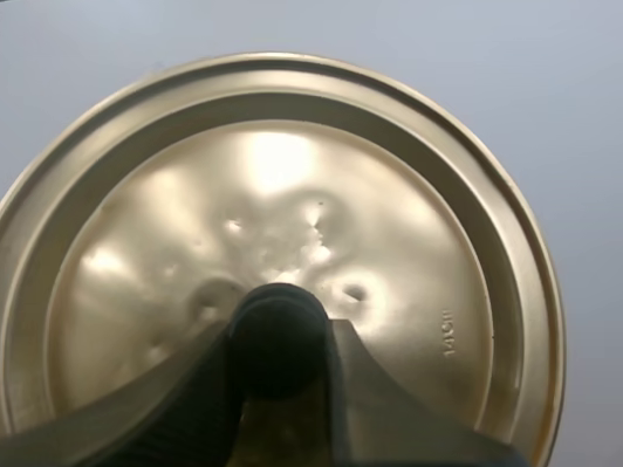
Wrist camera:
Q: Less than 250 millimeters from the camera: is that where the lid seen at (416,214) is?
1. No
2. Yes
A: 2.
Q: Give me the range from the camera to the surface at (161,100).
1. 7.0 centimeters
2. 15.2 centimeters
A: 2.
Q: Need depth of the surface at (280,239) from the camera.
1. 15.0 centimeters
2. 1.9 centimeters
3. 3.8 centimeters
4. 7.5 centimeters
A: 1.
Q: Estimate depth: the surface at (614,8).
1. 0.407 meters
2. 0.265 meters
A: 1.
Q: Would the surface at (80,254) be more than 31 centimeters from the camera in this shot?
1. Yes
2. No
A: 2.
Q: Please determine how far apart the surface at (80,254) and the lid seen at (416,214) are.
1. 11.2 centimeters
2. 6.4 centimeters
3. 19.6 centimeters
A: 1.
